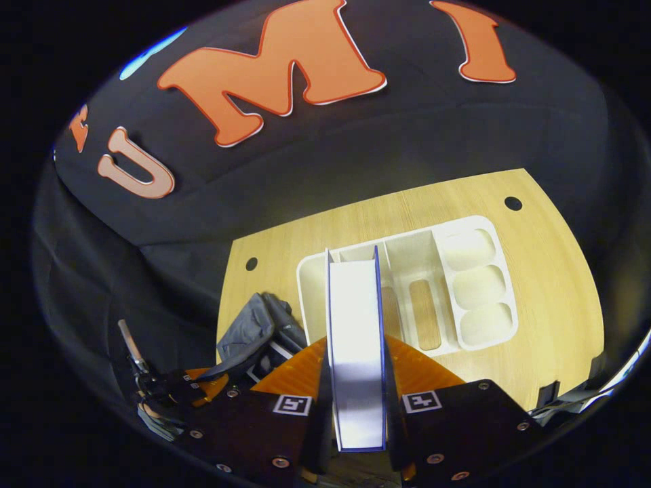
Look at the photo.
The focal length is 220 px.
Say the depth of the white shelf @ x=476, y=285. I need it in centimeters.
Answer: It's roughly 26.6 cm from the lens.
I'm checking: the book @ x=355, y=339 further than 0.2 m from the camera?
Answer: no
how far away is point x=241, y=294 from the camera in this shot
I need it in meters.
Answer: Depth: 0.686 m.
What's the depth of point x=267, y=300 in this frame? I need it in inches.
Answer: Depth: 22.9 in.
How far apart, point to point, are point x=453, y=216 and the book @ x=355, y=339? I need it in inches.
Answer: 19.9 in
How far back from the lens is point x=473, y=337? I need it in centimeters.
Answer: Somewhere near 23.0 cm.
